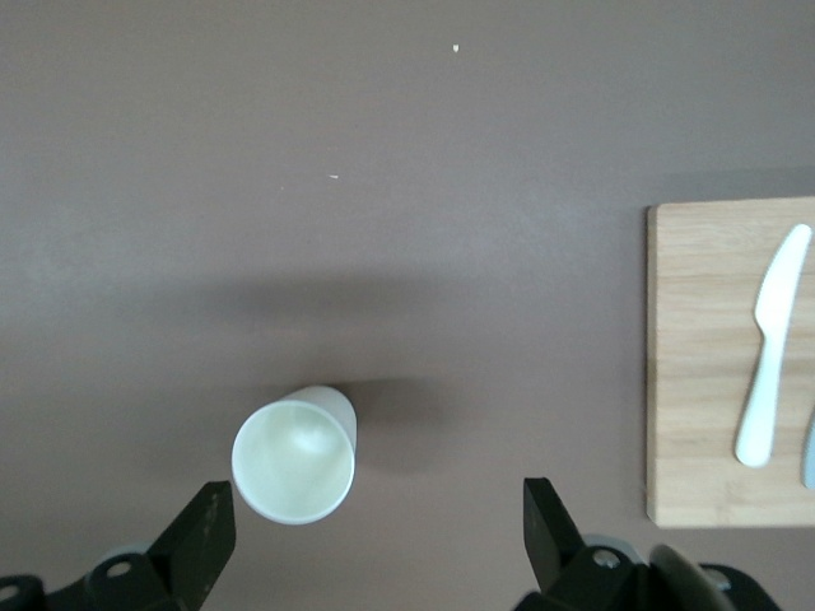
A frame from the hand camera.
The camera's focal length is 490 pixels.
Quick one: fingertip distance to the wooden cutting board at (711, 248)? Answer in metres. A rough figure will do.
~0.30 m
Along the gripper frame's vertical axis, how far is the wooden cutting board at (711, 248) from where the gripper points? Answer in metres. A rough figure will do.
0.08 m up
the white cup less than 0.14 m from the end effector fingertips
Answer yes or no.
no
